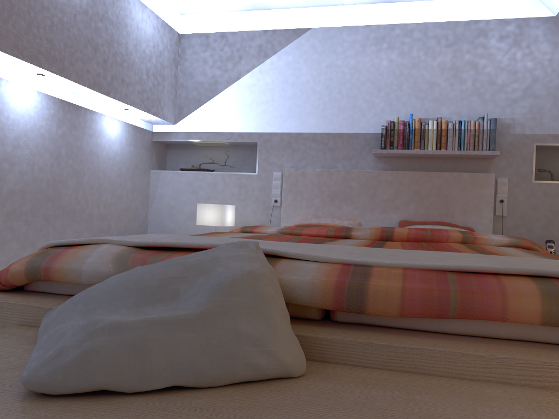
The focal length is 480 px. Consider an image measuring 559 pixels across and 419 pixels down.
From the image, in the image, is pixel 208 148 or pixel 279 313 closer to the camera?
pixel 279 313

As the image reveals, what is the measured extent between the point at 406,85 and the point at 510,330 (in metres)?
3.20

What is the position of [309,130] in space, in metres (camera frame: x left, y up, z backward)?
(-0.26, 0.67, -4.11)

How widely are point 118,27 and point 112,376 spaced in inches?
128

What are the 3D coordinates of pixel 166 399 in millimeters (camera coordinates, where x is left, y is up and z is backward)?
(180, -303, -773)

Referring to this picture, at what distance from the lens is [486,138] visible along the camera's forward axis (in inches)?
141

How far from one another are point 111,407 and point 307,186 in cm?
334

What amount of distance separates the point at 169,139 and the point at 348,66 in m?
1.72

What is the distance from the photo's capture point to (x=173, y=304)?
924 mm

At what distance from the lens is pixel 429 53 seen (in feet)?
12.8

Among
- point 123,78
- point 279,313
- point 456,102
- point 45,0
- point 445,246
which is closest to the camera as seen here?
point 279,313

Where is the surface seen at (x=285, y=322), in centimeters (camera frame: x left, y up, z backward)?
(-1, -22, -95)

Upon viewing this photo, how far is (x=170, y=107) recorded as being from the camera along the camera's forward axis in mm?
4307

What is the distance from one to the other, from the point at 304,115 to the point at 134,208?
1.67 meters

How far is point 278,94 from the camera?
4184 mm

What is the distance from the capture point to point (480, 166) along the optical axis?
3775mm

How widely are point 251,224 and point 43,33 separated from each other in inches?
84.6

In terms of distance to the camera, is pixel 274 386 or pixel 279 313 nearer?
pixel 274 386

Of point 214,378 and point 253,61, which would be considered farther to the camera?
point 253,61

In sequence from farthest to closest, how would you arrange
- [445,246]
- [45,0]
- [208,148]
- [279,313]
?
[208,148] > [45,0] > [445,246] > [279,313]

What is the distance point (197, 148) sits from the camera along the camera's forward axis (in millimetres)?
4678

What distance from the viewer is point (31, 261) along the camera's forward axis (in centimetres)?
130

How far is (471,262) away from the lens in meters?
1.21
